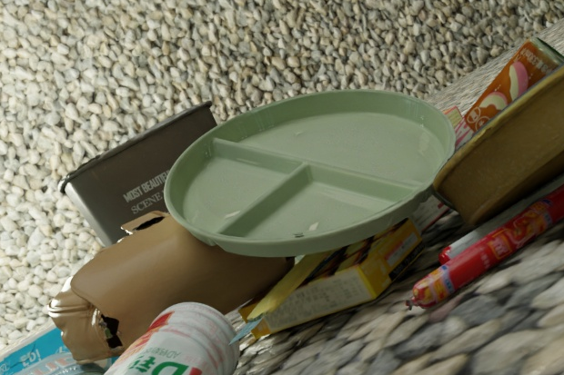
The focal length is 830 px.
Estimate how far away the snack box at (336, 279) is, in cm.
67.1
